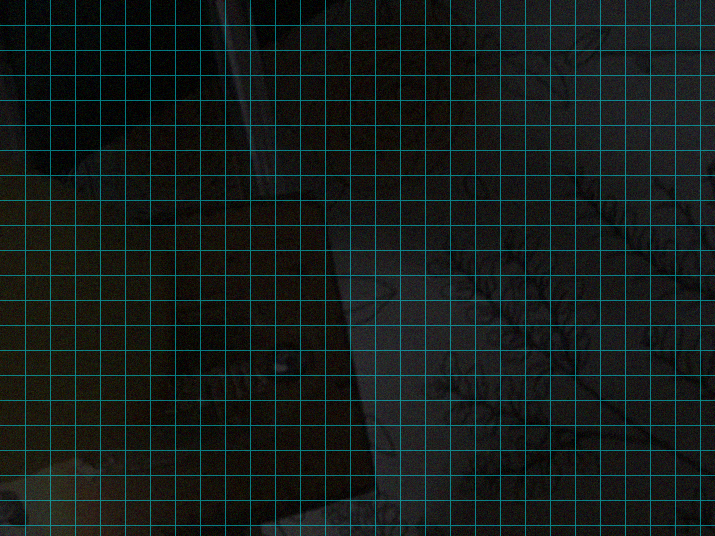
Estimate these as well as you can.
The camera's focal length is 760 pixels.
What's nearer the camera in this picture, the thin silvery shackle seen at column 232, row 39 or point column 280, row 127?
the thin silvery shackle seen at column 232, row 39
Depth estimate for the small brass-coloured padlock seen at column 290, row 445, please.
5.9 centimeters
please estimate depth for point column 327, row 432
6.0 centimeters
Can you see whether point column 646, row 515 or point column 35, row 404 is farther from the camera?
point column 646, row 515
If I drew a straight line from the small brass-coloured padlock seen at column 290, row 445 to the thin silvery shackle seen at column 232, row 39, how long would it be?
3.4 centimeters
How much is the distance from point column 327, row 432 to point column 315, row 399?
0.3 centimeters
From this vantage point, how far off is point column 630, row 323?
9.0 centimeters
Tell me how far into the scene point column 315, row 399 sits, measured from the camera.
6.0 centimeters
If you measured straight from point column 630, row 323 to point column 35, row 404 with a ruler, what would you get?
6.8 centimeters
